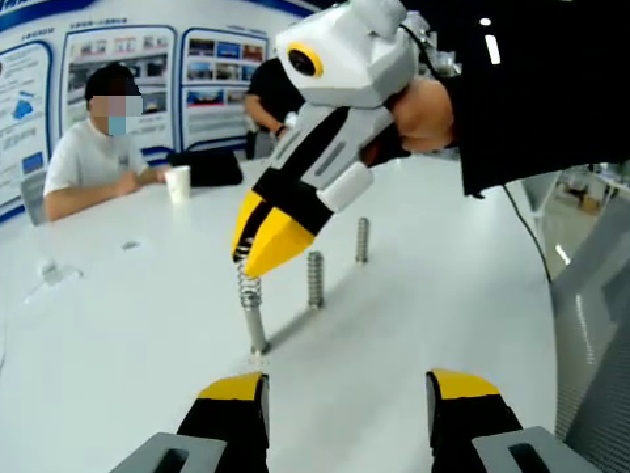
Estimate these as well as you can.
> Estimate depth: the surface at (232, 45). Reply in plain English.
Looking through the camera, the surface at (232, 45) is about 206.0 centimetres away.
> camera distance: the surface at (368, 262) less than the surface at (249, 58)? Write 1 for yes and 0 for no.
1
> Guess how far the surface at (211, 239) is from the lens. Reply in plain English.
The depth at the surface at (211, 239) is 43.3 centimetres.
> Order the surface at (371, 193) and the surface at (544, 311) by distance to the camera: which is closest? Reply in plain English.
Comparing how far the surface at (371, 193) and the surface at (544, 311) are from the camera, the nearer is the surface at (544, 311).
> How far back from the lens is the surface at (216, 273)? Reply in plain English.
The surface at (216, 273) lies at roughly 33.6 centimetres from the camera.
